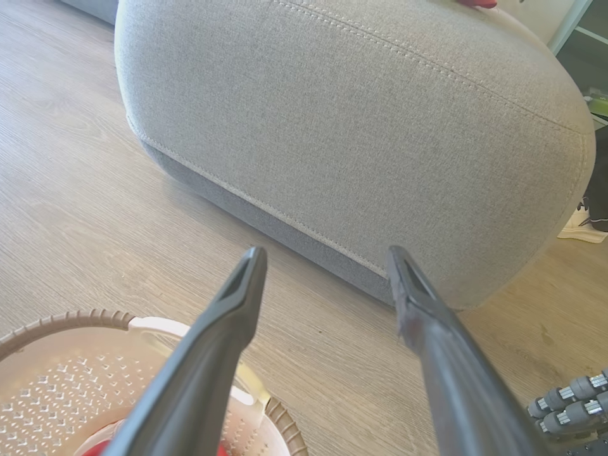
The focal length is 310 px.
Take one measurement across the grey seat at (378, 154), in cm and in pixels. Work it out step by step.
Physical size ≈ 53.2 cm
Edge pixels: (149, 154), (593, 154)
Size in pixels = 593 - 149 = 444 px
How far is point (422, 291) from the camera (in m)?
0.08
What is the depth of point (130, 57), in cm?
36.4
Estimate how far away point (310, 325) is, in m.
0.43
